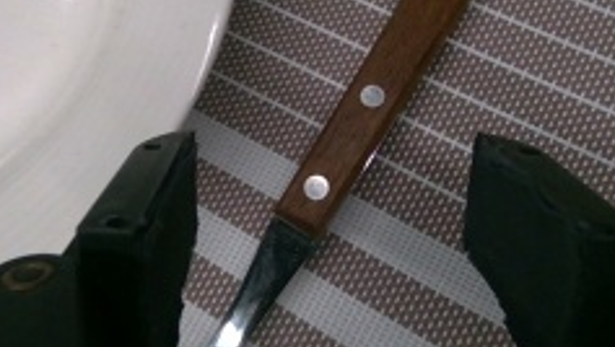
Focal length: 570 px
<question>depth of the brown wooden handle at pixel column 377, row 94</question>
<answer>5.7in.</answer>
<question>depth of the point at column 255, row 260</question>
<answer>5.8in.</answer>
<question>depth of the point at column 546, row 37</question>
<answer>6.0in.</answer>
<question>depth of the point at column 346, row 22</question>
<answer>6.3in.</answer>
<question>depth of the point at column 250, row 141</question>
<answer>6.1in.</answer>
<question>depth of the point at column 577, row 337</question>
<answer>3.0in.</answer>
